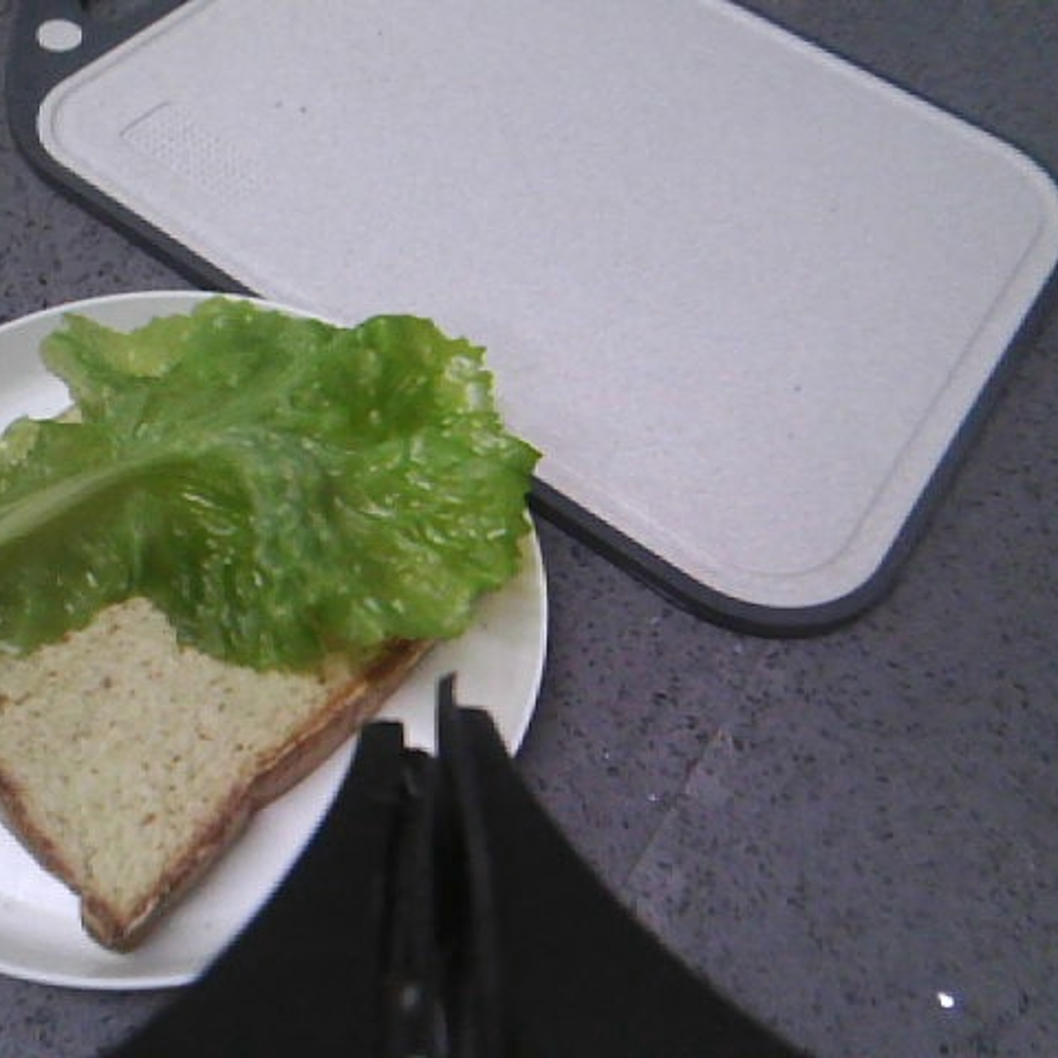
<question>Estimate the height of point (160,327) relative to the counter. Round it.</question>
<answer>Measured up from the counter, point (160,327) is at 1 inch.</answer>
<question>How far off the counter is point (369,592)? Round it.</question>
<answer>Measured up from the counter, point (369,592) is at 2 inches.</answer>
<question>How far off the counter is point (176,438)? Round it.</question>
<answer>Measured up from the counter, point (176,438) is at 2 inches.</answer>
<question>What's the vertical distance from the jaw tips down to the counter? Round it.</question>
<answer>The fingertips are 6 inches off the counter.</answer>
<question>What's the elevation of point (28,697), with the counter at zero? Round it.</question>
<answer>Measured up from the counter, point (28,697) is at 1 inch.</answer>
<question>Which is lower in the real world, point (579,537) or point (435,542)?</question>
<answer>The one that's lower is point (579,537).</answer>
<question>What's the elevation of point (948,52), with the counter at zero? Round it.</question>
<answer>Measured up from the counter, point (948,52) is at 0 inches.</answer>
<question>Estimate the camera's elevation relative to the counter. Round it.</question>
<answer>The lens's height over the counter is 10 inches.</answer>
